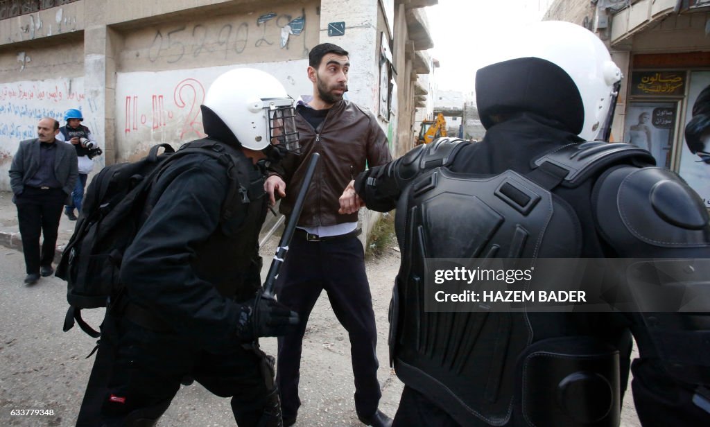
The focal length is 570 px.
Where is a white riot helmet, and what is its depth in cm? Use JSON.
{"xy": [551, 77], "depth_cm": 127.4}
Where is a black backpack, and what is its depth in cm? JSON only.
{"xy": [124, 222], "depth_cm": 169.4}
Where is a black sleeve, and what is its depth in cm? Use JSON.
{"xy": [175, 255], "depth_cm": 147.3}
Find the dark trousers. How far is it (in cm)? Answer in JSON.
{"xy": [161, 371], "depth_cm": 166.5}
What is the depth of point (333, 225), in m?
2.342
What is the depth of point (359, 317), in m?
2.294
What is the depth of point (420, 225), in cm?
138.0
